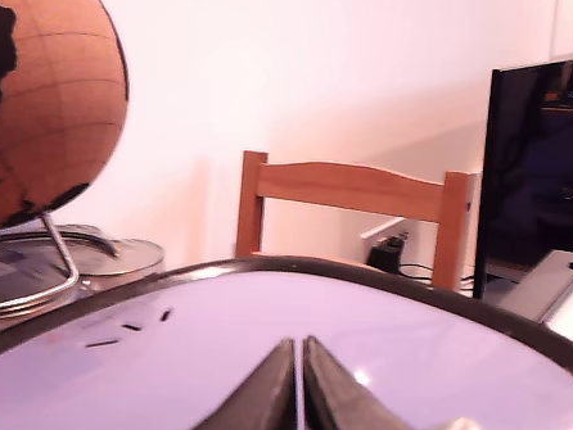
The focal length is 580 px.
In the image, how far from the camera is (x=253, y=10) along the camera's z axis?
959 mm

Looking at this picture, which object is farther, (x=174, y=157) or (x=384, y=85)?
(x=384, y=85)

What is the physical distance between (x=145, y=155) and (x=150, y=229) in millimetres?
109

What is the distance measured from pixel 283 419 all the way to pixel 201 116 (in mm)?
837

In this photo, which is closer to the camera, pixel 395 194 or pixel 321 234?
pixel 395 194

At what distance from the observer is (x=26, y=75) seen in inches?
16.01

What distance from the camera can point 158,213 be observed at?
86.6 centimetres

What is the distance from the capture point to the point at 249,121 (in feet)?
3.26

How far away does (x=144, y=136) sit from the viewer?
0.83 m

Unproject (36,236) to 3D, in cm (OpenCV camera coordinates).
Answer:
(-28.1, 2.5, 65.1)

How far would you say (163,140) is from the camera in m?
0.86

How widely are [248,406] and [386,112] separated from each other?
4.206 feet

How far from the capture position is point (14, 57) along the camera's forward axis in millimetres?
400

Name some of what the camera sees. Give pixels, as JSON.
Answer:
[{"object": "lid", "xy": [246, 365]}]

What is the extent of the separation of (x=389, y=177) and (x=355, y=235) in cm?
57.4

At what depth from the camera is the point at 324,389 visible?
103 mm

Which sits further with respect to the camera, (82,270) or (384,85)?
(384,85)

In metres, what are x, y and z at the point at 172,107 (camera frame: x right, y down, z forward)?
(-0.169, -0.160, 0.861)
